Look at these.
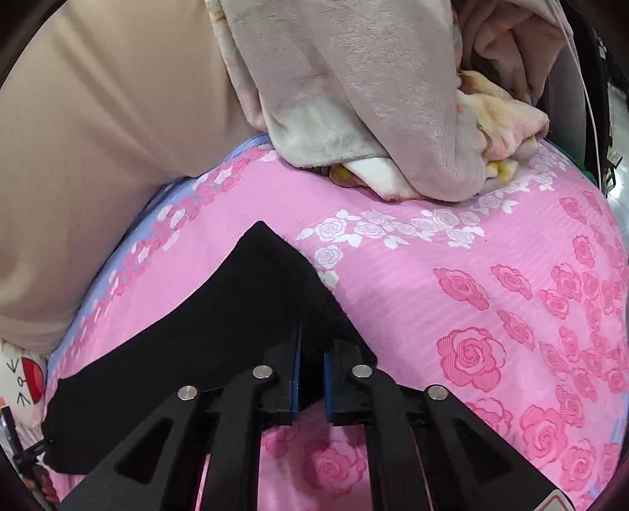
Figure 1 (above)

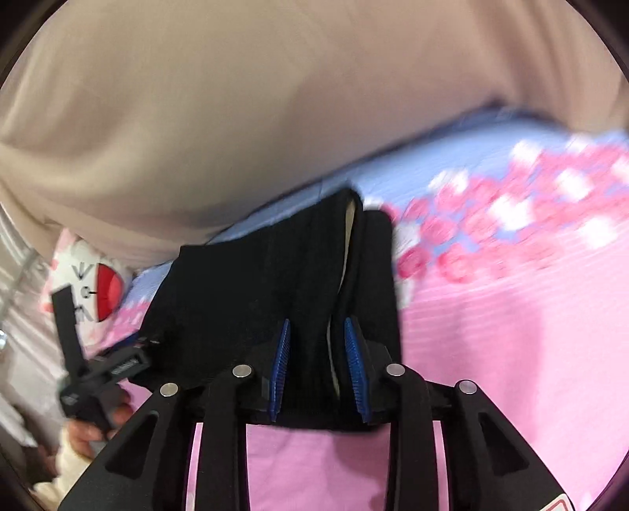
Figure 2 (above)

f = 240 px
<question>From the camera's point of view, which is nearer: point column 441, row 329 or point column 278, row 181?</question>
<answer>point column 441, row 329</answer>
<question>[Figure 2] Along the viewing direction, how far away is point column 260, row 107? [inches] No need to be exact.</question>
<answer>6</answer>
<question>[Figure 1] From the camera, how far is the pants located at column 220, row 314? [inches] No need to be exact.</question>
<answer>6</answer>
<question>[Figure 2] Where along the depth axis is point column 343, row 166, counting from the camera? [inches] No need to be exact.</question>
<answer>10</answer>
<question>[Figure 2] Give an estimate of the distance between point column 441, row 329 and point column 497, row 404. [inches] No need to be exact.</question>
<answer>3</answer>
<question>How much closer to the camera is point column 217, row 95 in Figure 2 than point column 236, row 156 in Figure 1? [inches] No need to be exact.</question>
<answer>8</answer>
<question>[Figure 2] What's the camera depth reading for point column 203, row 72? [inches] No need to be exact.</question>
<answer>5</answer>
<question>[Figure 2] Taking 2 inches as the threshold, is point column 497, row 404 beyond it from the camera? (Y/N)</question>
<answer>Y.</answer>
